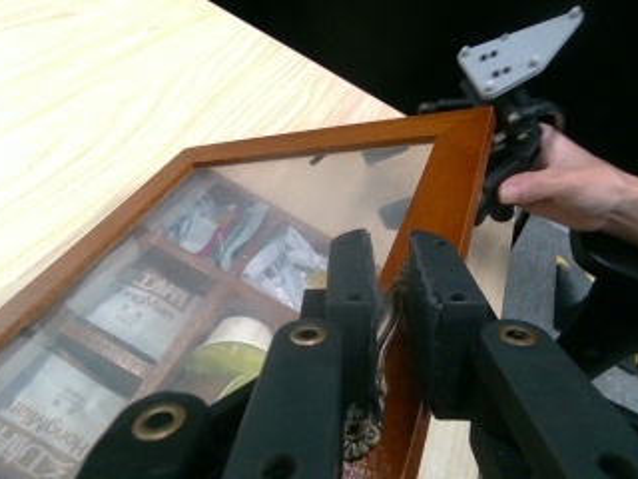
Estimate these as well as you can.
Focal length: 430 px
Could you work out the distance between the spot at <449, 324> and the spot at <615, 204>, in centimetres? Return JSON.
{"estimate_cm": 33.9}

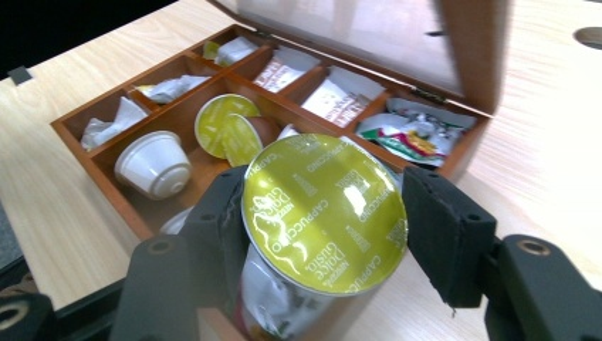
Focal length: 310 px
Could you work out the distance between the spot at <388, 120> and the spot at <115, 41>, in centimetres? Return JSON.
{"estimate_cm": 42.4}

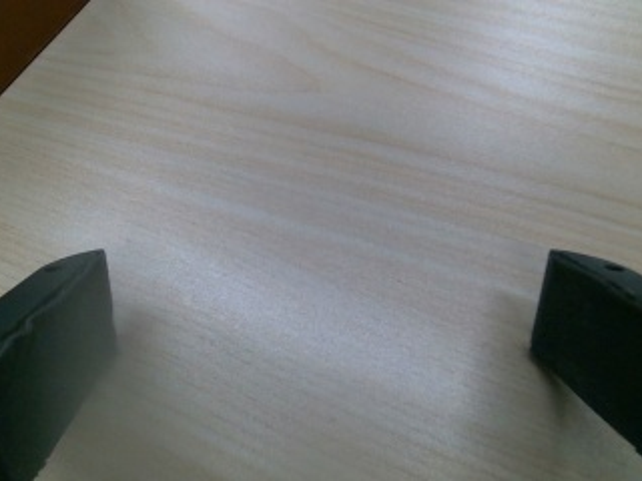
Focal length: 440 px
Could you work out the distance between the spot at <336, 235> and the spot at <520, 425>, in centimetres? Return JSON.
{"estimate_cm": 5.7}

